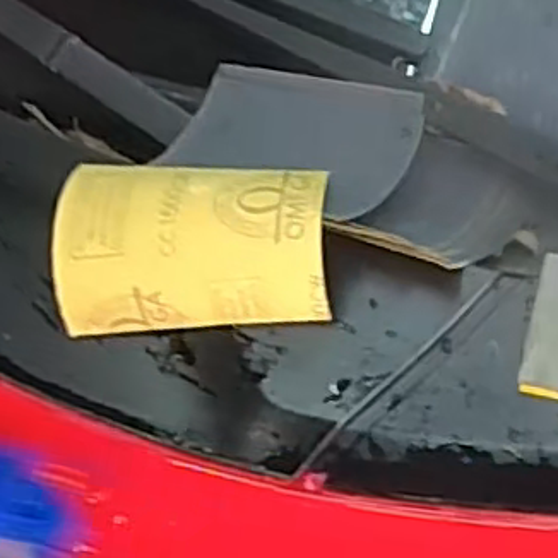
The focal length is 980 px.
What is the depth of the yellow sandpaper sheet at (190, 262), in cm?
49.4
